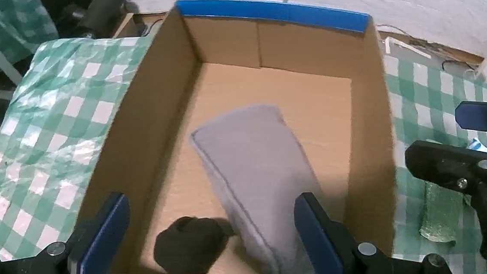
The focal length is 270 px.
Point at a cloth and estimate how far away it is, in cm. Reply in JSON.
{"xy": [256, 165], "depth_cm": 25.2}
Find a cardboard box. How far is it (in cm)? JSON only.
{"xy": [203, 66], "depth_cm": 37.5}
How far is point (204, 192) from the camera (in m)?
0.289
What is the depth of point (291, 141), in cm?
25.9
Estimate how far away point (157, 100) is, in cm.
28.6
